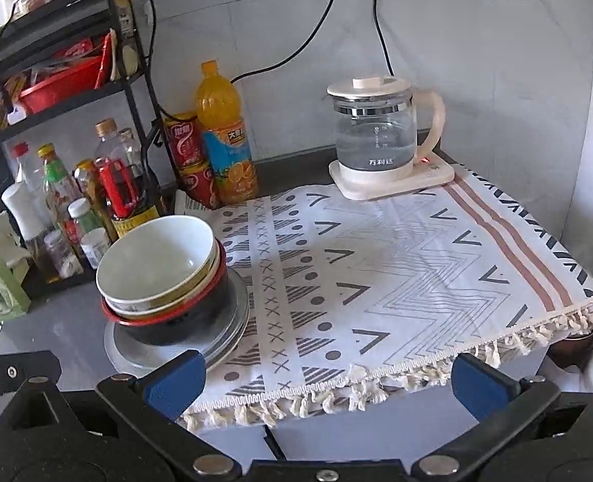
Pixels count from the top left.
Question: In this photo, does point (x=310, y=57) lie less than 100cm from the point the shot was taken from?
Answer: Yes

Question: how far away is the fringed patterned cloth @ (x=394, y=283) from the camera in this shot
Tell me briefly.
Answer: Roughly 50.0cm from the viewpoint.

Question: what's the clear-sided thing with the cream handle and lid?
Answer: A glass electric kettle

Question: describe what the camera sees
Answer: A kitchen counter partly covered by a patterned tasseled cloth, with a glass kettle, stacked bowls, a drink bottle, cans and a rack of condiment bottles, and black gripper jaws at the bottom.

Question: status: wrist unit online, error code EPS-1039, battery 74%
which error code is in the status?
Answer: EPS-1039

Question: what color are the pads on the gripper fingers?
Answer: Dark blue

